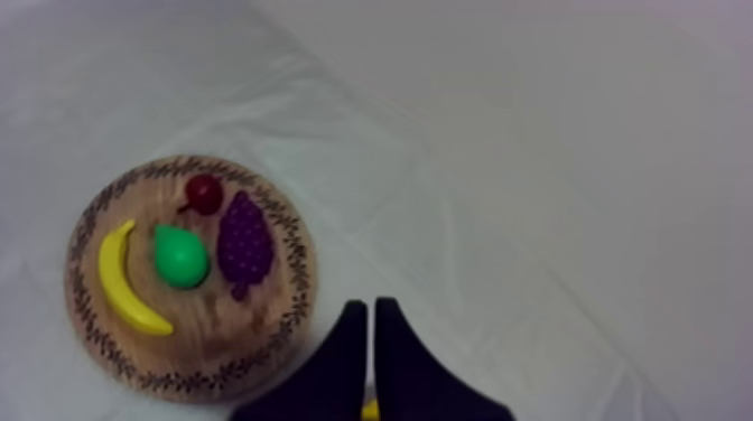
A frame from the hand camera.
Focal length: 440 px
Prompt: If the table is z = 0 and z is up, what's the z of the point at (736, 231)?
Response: 25.5 centimeters

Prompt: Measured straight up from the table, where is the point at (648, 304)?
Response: 9.0 centimeters

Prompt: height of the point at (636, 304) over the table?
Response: 7.5 centimeters

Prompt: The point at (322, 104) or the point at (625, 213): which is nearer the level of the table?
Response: The point at (322, 104)

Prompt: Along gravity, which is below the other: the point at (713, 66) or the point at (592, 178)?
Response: The point at (592, 178)

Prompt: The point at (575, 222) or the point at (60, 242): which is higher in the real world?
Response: The point at (575, 222)

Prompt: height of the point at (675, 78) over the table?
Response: 31.2 centimeters

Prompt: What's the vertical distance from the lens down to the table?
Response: 47.7 centimeters

